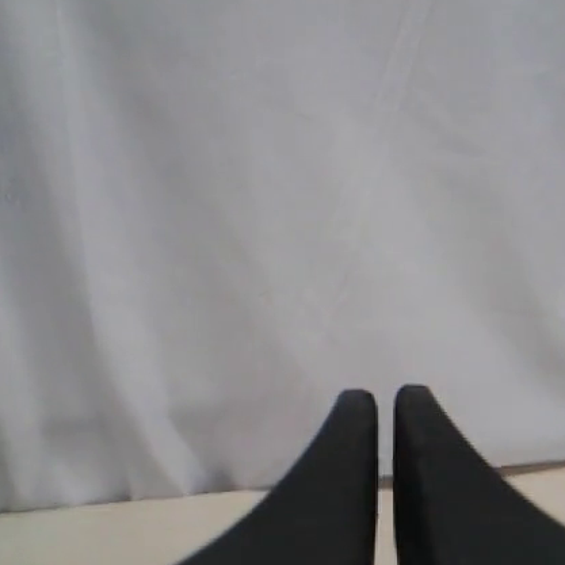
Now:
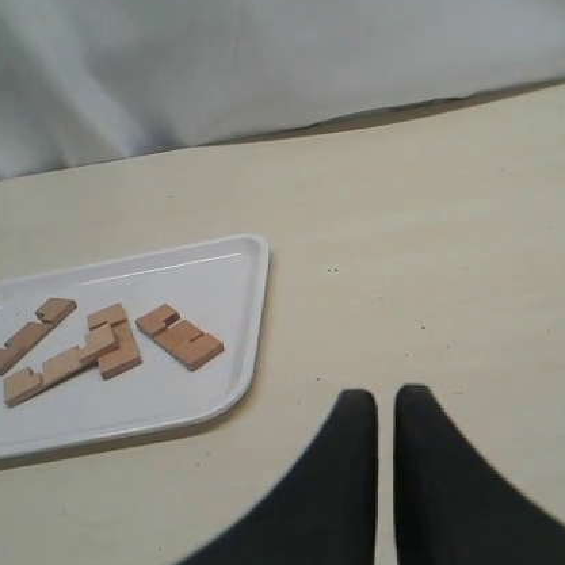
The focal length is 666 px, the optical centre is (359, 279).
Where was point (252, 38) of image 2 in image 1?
[313, 405]
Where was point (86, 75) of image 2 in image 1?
[166, 422]
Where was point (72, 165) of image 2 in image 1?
[135, 498]
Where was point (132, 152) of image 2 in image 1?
[191, 490]
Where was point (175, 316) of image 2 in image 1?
out of view
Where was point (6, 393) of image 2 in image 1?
out of view
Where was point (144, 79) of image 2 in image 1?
[215, 429]
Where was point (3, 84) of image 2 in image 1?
[94, 425]
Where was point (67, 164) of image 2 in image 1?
[131, 497]
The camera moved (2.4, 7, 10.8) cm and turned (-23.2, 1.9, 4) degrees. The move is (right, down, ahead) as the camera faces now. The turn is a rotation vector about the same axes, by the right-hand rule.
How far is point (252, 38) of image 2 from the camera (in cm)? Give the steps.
Same point in image 1: (313, 405)
Lens distortion: small
With the camera's turn undone = (313, 405) rotated by (23.2, -1.9, -4) degrees = (290, 135)
Parallax in y = 135 - 38 = 97 px
Pixels from centre = 135 - 279 = -144 px
Depth = (focal length * move down - pixels from centre * move ahead) / parallax = (666 * 7 - (-144) * 10.8) / 97 = (4662 - (-1555.2)) / 97 = 6217.2 / 97 = 64.1 cm
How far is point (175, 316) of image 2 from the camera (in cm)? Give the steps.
Same point in image 1: out of view, so can't triangulate
Estimated depth ~ 46.5 cm
